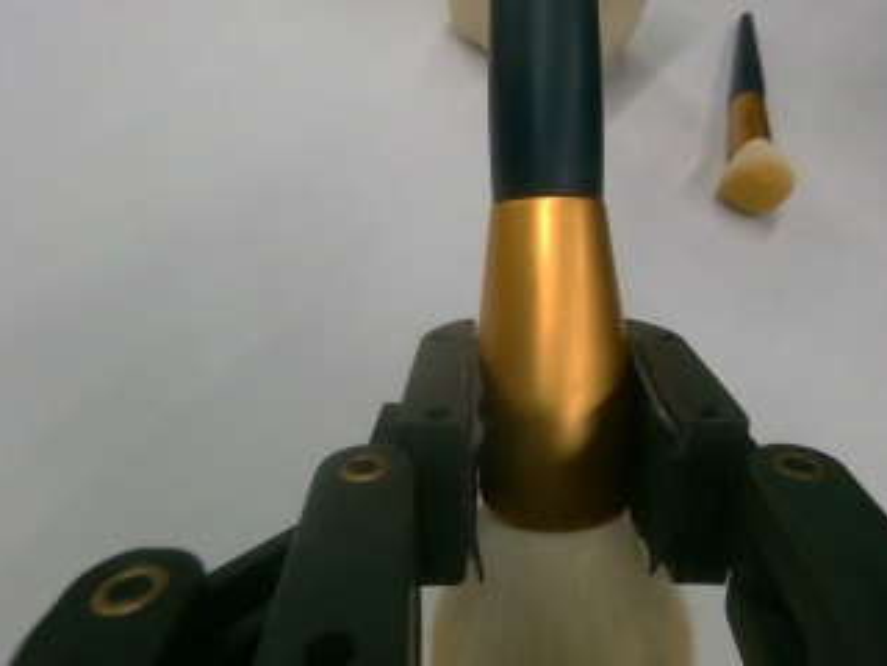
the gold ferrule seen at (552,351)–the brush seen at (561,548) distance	2.5 cm
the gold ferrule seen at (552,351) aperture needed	1.8 cm
